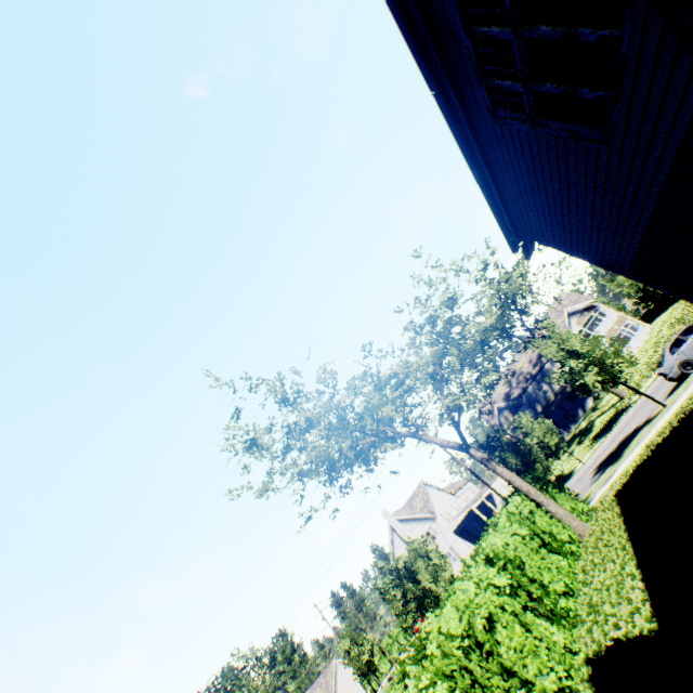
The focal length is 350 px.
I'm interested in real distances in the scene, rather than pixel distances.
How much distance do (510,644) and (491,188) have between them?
379 inches

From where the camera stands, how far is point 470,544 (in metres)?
46.9

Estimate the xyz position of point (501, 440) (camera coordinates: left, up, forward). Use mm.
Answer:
(-9578, -5774, 21359)

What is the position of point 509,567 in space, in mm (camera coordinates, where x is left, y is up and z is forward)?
(-4225, -5742, 8984)

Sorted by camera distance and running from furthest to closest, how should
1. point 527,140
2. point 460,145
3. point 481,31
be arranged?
point 460,145 > point 527,140 > point 481,31

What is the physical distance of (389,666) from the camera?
185 feet

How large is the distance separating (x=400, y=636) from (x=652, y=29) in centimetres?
8158

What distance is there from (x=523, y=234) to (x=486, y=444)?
15.8 m

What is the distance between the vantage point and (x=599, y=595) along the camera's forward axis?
322 inches

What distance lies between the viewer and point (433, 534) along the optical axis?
4822 centimetres

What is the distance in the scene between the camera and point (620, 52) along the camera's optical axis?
3783mm

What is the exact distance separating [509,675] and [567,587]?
4.51 meters

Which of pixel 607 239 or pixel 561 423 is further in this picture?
pixel 561 423

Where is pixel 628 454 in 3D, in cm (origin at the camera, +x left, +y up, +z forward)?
(-1489, -569, 1830)

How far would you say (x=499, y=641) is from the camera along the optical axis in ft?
22.8

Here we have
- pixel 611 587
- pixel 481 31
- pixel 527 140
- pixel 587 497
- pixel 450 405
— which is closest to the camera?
pixel 481 31

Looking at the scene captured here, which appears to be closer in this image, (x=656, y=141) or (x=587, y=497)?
(x=656, y=141)

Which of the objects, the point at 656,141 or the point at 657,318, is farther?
the point at 657,318

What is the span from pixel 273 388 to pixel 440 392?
29.2 feet

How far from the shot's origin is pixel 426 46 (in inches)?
191

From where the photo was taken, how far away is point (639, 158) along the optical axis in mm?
5094

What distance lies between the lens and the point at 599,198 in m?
6.70

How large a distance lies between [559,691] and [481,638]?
1655mm
